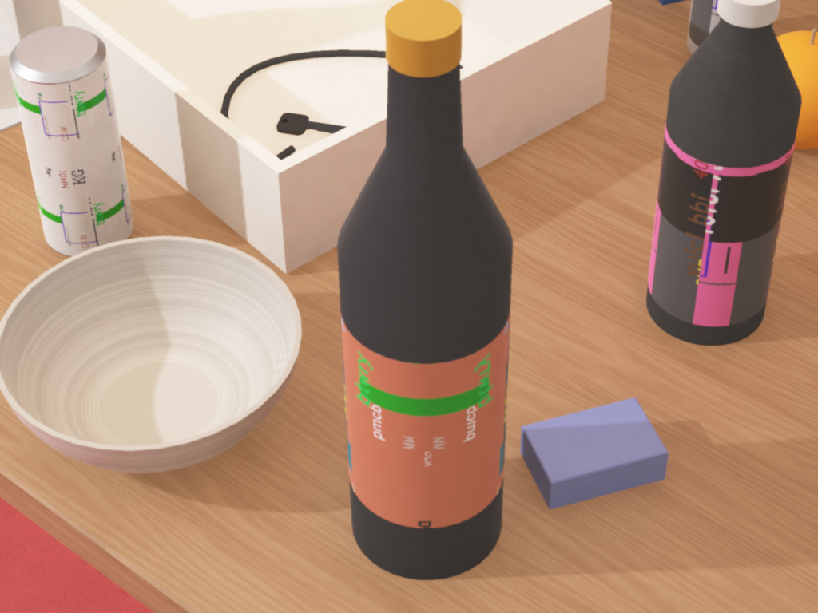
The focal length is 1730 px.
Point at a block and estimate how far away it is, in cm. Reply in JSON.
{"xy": [593, 452], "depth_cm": 87.8}
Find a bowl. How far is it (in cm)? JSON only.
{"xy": [149, 352], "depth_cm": 95.8}
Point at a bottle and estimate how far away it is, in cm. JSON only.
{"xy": [425, 321], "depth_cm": 72.7}
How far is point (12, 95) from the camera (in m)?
1.141
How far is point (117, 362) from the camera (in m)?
0.953
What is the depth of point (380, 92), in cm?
113.4
